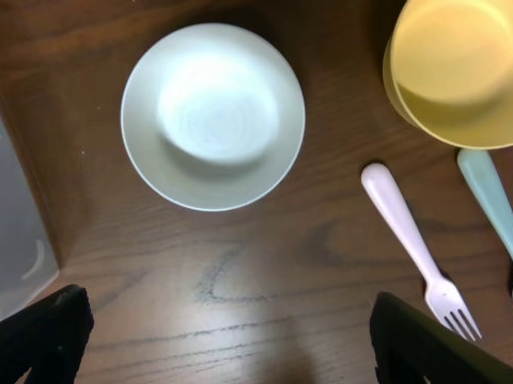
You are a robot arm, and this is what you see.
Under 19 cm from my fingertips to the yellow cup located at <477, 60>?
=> no
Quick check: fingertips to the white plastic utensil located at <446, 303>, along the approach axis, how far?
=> 142 mm
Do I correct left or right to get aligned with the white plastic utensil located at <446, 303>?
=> right
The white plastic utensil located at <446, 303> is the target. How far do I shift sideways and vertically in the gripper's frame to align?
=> 176 mm to the right and 126 mm down
